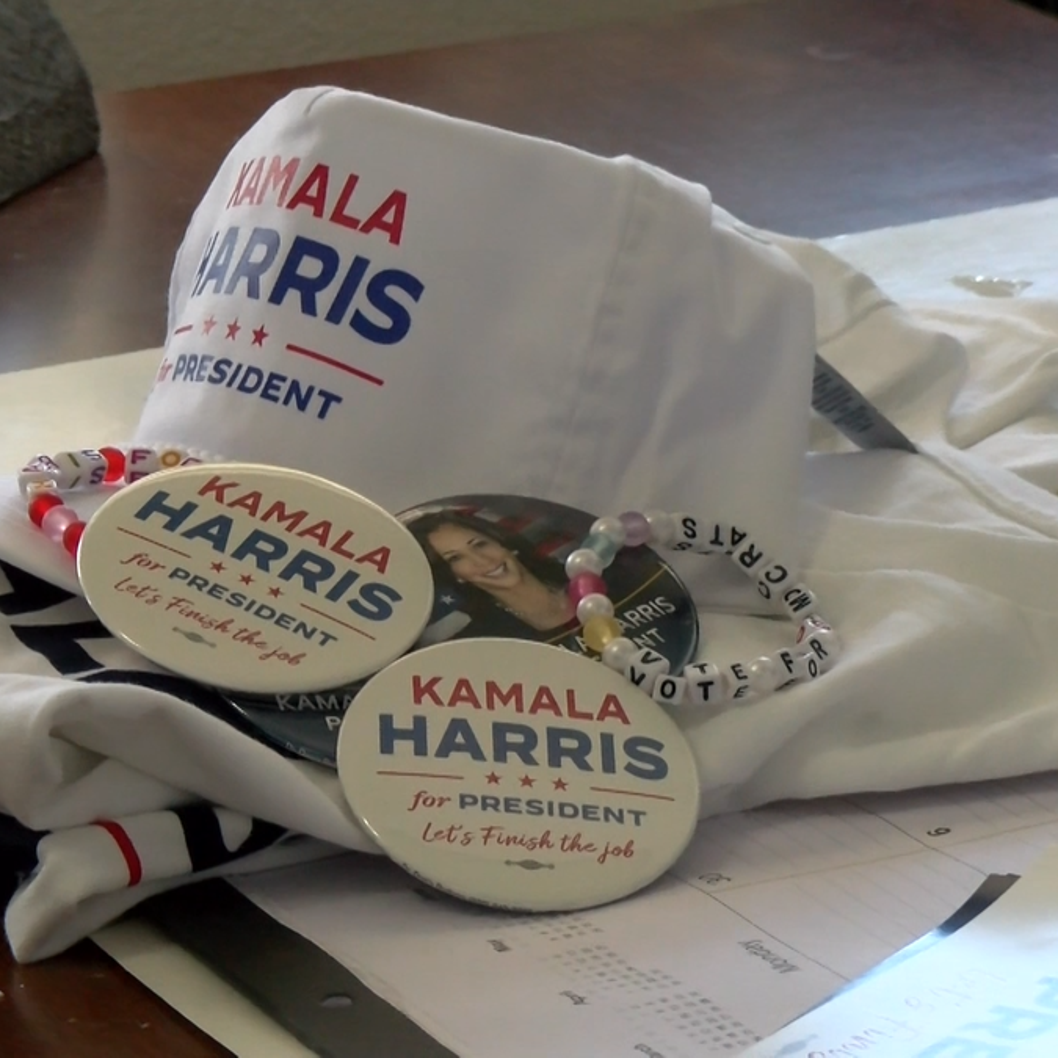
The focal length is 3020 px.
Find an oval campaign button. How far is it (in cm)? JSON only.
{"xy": [518, 775], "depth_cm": 61.9}
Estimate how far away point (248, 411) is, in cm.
68.9
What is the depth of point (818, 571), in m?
0.697
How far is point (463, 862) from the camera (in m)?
0.606
